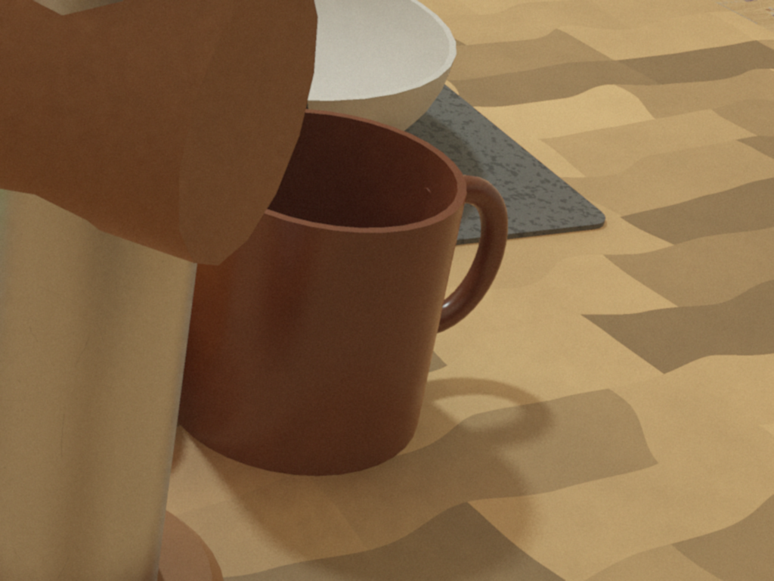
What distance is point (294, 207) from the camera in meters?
0.590

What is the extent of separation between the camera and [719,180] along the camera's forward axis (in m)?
0.814

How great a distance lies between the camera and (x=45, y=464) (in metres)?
0.382

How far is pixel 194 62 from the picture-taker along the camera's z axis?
1.057 feet

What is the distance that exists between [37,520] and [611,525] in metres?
0.223

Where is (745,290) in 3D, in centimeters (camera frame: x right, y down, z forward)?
(15.5, 0.0, 71.4)

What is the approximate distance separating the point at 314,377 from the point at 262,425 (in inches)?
1.02

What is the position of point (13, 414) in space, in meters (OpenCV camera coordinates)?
(-0.085, 0.028, 0.378)

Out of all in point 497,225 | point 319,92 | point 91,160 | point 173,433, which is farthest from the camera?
point 319,92

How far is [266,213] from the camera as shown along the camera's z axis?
50.1 centimetres

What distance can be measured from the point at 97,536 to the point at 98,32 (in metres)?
0.130

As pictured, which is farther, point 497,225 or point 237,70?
point 497,225

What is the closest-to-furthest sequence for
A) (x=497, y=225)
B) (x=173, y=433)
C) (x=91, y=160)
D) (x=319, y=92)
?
1. (x=91, y=160)
2. (x=173, y=433)
3. (x=497, y=225)
4. (x=319, y=92)

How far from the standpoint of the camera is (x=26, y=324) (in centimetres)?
36.5

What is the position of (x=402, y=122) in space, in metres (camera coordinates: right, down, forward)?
(0.007, -0.072, 0.704)

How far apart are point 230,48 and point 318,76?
47.8cm

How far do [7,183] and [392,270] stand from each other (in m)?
0.182

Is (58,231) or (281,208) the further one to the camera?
(281,208)

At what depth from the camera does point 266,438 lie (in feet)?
1.761

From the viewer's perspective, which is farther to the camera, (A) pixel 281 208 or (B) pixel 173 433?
(A) pixel 281 208

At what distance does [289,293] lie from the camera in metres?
0.510

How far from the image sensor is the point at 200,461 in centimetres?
54.1

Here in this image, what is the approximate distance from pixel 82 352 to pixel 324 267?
0.147m
